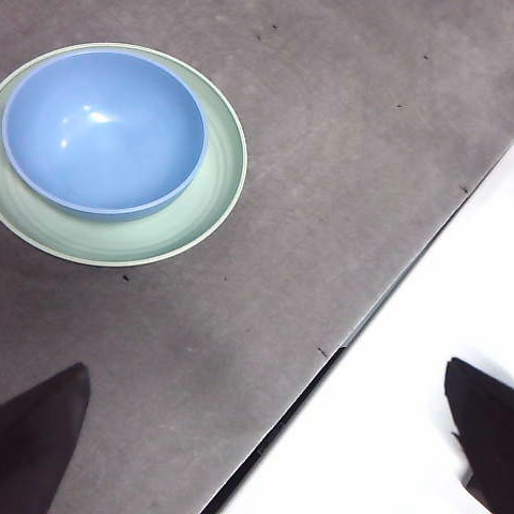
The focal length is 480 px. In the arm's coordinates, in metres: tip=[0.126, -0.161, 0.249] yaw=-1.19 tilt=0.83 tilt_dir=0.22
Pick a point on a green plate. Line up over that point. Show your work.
Green plate: at (152, 238)
Where the gripper would land: (211, 452)
Error right in the image ≈ -0.053 m
Error up in the image ≈ 0.150 m
Image right, in the arm's axes = (cos(yaw), sin(yaw)) = (cos(-1.19), sin(-1.19)) = (0.372, -0.928)
Image up, in the arm's axes = (-sin(yaw), cos(yaw)) = (0.928, 0.372)
Move = error right × image right + error up × image up = -0.053 × (0.372, -0.928) + 0.150 × (0.928, 0.372) = (0.119, 0.105) m
Goal = tip + move = (0.126, -0.161) + (0.119, 0.105) = (0.245, -0.056) m
Length of the move = √(0.119² + 0.105²) = 0.159 m
Lined up before the move (within 0.02 m)? 0.159 ≥ 0.02, so no
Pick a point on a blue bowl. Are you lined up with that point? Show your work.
Blue bowl: at (105, 129)
Where the gripper would land: (211, 452)
Error right in the image ≈ -0.100 m
Error up in the image ≈ 0.248 m
Image right, in the arm's axes = (cos(yaw), sin(yaw)) = (cos(-1.19), sin(-1.19)) = (0.372, -0.928)
Image up, in the arm's axes = (-sin(yaw), cos(yaw)) = (0.928, 0.372)
Move = error right × image right + error up × image up = -0.100 × (0.372, -0.928) + 0.248 × (0.928, 0.372) = (0.193, 0.185) m
Goal = tip + move = (0.126, -0.161) + (0.193, 0.185) = (0.319, 0.024) m
Length of the move = √(0.193² + 0.185²) = 0.267 m
Lined up (within 0.02 m)? 0.267 ≥ 0.02, so no
